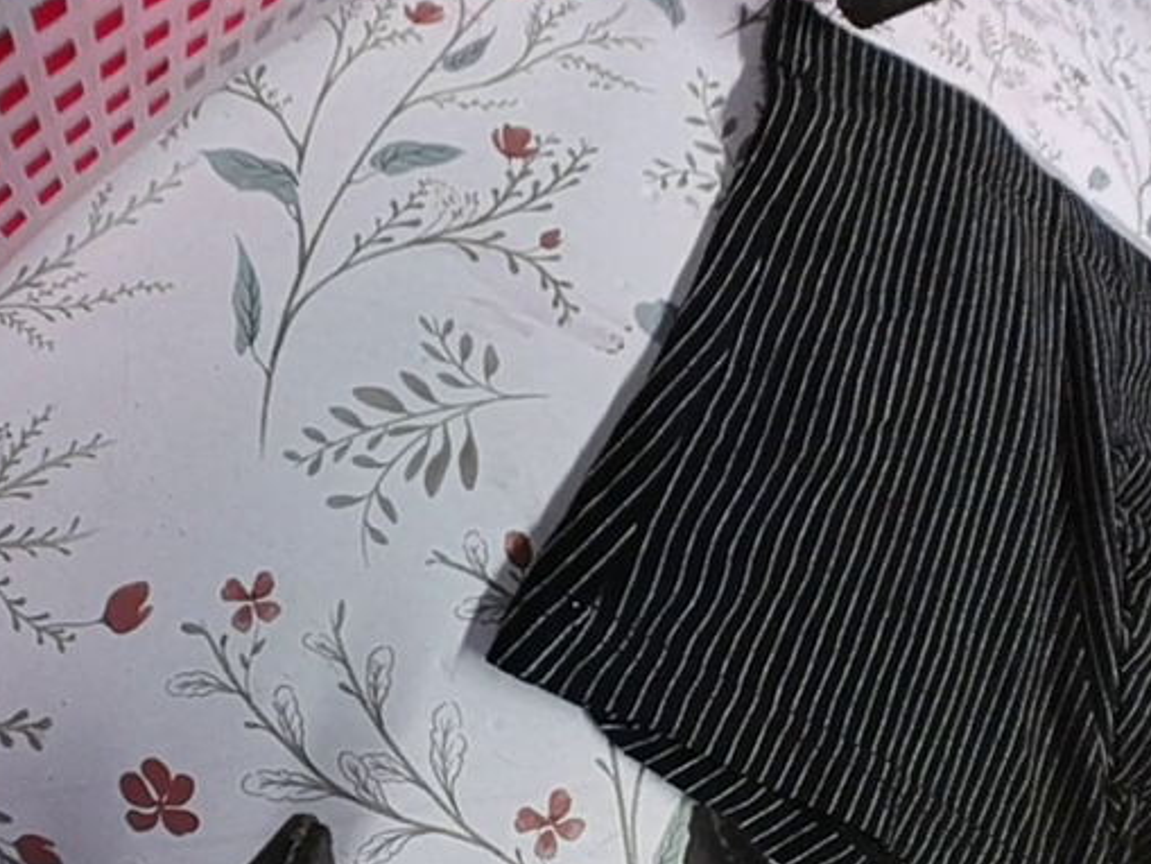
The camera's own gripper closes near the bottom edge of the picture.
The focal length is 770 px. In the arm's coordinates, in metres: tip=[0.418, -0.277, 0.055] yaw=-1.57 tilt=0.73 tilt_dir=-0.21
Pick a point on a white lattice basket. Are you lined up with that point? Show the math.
White lattice basket: at (59, 44)
Going straight down, the gripper lands at: (465, 791)
Error right in the image ≈ -0.077 m
Error up in the image ≈ 0.117 m
Image right, in the arm's axes = (cos(yaw), sin(yaw)) = (cos(-1.57), sin(-1.57)) = (0.001, -1.000)
Image up, in the arm's axes = (-sin(yaw), cos(yaw)) = (1.000, 0.001)
Move = error right × image right + error up × image up = -0.077 × (0.001, -1.000) + 0.117 × (1.000, 0.001) = (0.117, 0.077) m
New position = tip + move = (0.418, -0.277) + (0.117, 0.077) = (0.535, -0.200) m
Length of the move = √(0.117² + 0.077²) = 0.140 m
Lined up (within 0.02 m)? 0.140 ≥ 0.02, so no
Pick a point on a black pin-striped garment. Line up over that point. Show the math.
Black pin-striped garment: at (889, 573)
Going straight down, the gripper lands at: (465, 791)
Error right in the image ≈ 0.102 m
Error up in the image ≈ 0.043 m
Image right, in the arm's axes = (cos(yaw), sin(yaw)) = (cos(-1.57), sin(-1.57)) = (0.001, -1.000)
Image up, in the arm's axes = (-sin(yaw), cos(yaw)) = (1.000, 0.001)
Move = error right × image right + error up × image up = 0.102 × (0.001, -1.000) + 0.043 × (1.000, 0.001) = (0.043, -0.102) m
New position = tip + move = (0.418, -0.277) + (0.043, -0.102) = (0.461, -0.379) m
Length of the move = √(0.043² + (-0.102)²) = 0.111 m
Lined up to begin with (within 0.02 m)? 0.111 ≥ 0.02, so no
